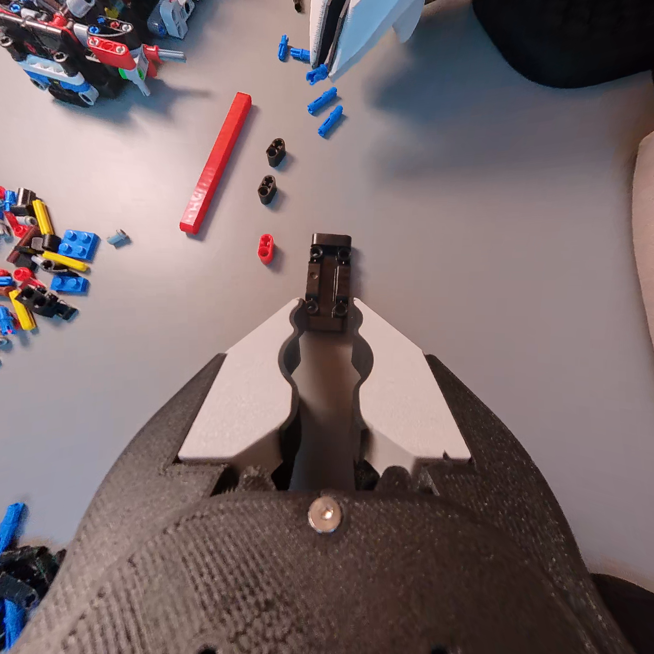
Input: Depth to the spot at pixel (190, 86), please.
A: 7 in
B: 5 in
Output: A: 7 in
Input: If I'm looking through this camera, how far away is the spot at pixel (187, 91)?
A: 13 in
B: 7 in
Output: B: 7 in
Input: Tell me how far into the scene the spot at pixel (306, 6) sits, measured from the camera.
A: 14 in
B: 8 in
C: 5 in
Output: B: 8 in
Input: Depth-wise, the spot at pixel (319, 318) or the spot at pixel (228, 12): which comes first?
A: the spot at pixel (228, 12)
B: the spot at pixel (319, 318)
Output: B: the spot at pixel (319, 318)
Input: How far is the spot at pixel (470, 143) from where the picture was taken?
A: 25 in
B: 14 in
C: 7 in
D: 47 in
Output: C: 7 in
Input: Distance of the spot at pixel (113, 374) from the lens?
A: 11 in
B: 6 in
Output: B: 6 in
